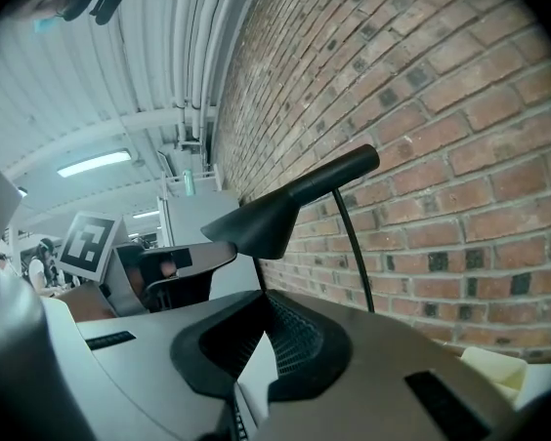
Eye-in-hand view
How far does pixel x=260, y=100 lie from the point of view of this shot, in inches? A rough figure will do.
I'd say 24 inches.
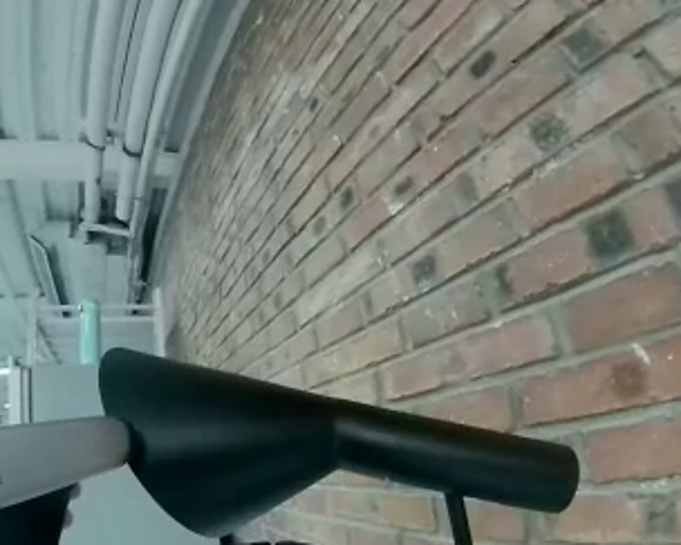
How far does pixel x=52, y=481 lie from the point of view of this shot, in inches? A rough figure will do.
I'd say 3 inches.
